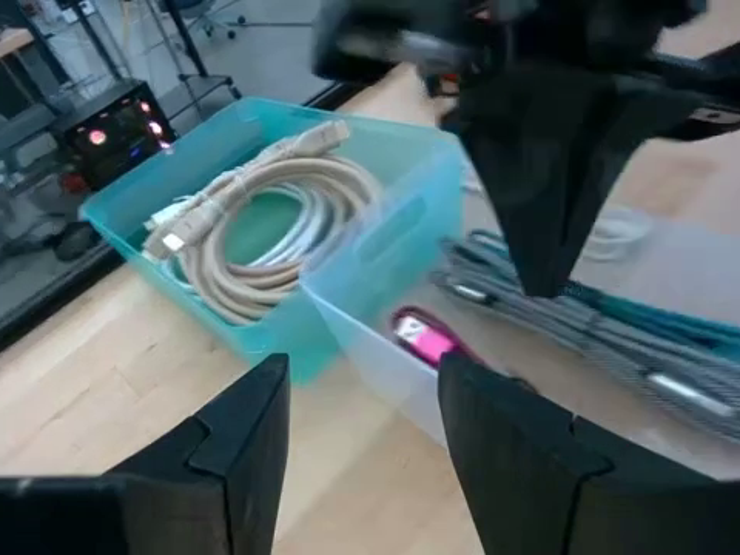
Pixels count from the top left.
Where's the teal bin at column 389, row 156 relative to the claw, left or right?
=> Confirmed: right.
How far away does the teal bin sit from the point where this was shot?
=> Depth: 36cm.
